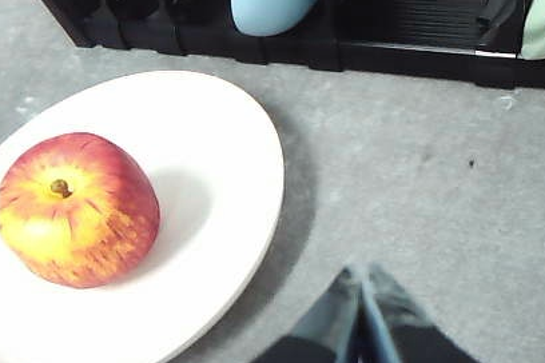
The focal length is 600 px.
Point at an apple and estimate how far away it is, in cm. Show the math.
Pixel: (78, 210)
Edge pixels: (22, 155), (135, 268)
Size in pixels = sqrt((135 - 22)**2 + (268 - 155)**2) = 160 px
Physical size ~ 7.5 cm
Distance = focal length * physical size / size in pixels = 600 * 7.5 / 160 = 28.1 cm
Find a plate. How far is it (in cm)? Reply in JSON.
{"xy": [211, 180], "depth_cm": 34.5}
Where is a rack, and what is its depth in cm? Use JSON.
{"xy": [405, 11], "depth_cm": 39.6}
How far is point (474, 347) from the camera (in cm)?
26.0
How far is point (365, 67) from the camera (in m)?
0.37
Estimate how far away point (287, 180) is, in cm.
33.8
